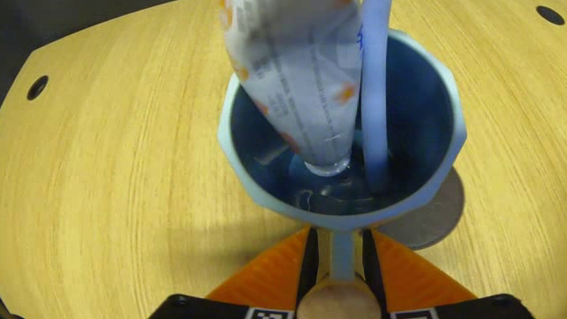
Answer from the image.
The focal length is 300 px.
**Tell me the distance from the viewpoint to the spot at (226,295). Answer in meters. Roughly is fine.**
0.09m.

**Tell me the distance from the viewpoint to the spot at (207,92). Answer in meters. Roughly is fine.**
0.27m.

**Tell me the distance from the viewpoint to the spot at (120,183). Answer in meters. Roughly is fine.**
0.24m.

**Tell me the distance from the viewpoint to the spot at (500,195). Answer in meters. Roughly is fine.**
0.18m.

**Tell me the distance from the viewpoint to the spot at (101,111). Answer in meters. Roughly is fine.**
0.28m.

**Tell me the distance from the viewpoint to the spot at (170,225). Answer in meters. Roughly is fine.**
0.21m.

